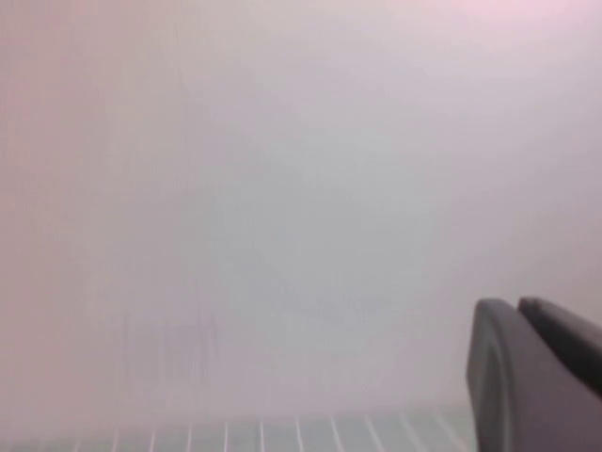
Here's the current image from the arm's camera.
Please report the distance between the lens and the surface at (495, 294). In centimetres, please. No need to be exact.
Approximately 67 centimetres
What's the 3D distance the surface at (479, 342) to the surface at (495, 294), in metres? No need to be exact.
Approximately 0.60 metres
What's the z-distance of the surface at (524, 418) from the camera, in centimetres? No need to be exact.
Approximately 5 centimetres
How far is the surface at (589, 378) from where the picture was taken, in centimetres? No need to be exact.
Approximately 7 centimetres
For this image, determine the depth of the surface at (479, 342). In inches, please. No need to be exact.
Approximately 4 inches
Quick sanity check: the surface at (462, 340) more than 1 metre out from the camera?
No
